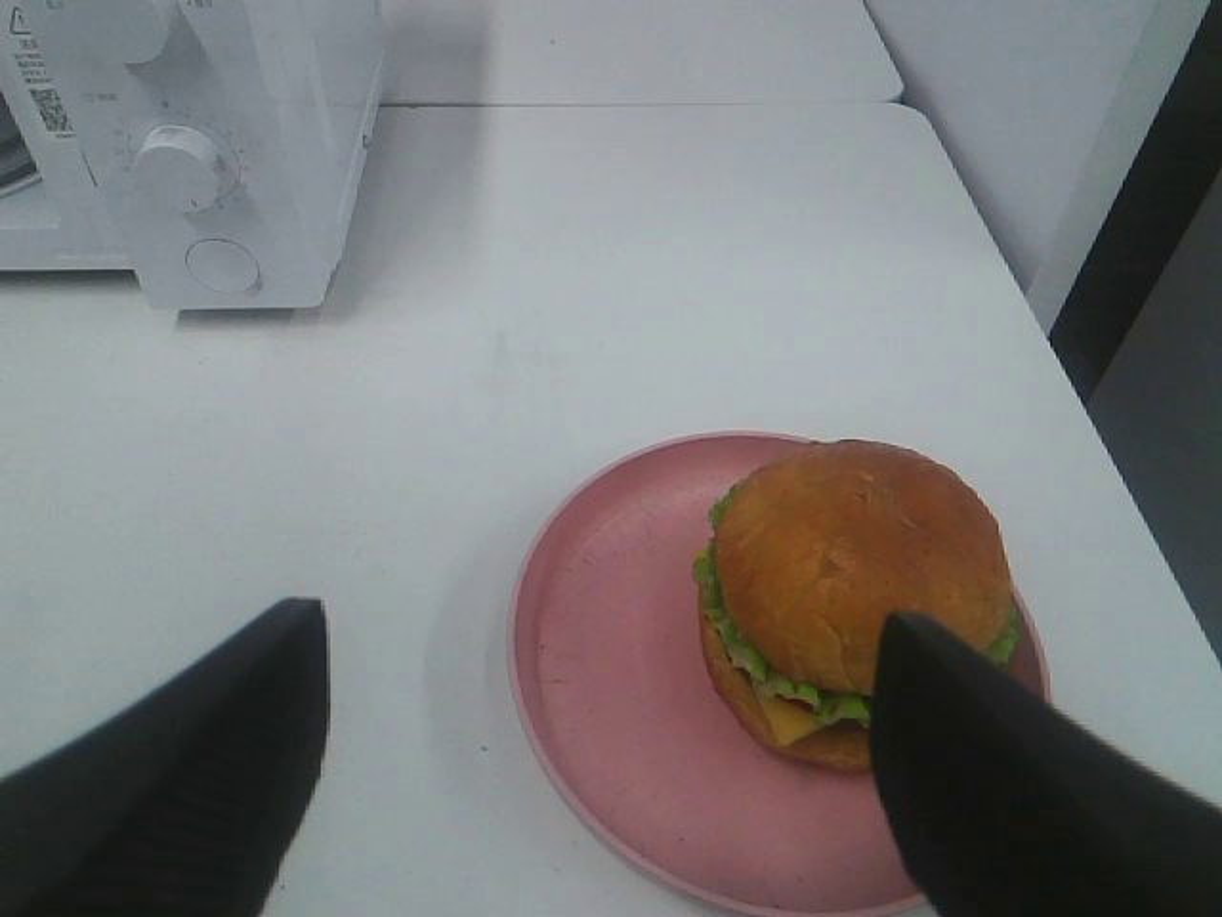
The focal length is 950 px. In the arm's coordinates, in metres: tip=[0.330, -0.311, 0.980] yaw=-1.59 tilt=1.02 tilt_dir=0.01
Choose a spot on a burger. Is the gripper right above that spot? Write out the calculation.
Burger: at (858, 591)
Where the gripper would land: below the image
Gap right in the image ≈ 0.078 m
Gap up in the image ≈ 0.098 m
Image right, in the arm's axes = (cos(yaw), sin(yaw)) = (cos(-1.59), sin(-1.59)) = (-0.019, -1.000)
Image up, in the arm's axes = (-sin(yaw), cos(yaw)) = (1.000, -0.019)
Move = gap right * image right + gap up * image up = 0.078 * (-0.019, -1.000) + 0.098 * (1.000, -0.019) = (0.097, -0.080) m
Target = tip + move = (0.330, -0.311) + (0.097, -0.080) = (0.427, -0.391) m
Length of the move = sqrt(0.097^2 + (-0.080)^2) = 0.126 m
Lined up (within 0.02 m)? 0.126 >= 0.02, so no
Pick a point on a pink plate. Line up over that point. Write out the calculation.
Pink plate: at (611, 688)
Where the gripper would land: below the image
Gap right in the image ≈ -0.003 m
Gap up in the image ≈ 0.101 m
Image right, in the arm's axes = (cos(yaw), sin(yaw)) = (cos(-1.59), sin(-1.59)) = (-0.019, -1.000)
Image up, in the arm's axes = (-sin(yaw), cos(yaw)) = (1.000, -0.019)
Move = gap right * image right + gap up * image up = -0.003 * (-0.019, -1.000) + 0.101 * (1.000, -0.019) = (0.101, 0.001) m
Target = tip + move = (0.330, -0.311) + (0.101, 0.001) = (0.431, -0.310) m
Length of the move = sqrt(0.101^2 + 0.001^2) = 0.101 m
Lined up already (within 0.02 m)? 0.101 >= 0.02, so no
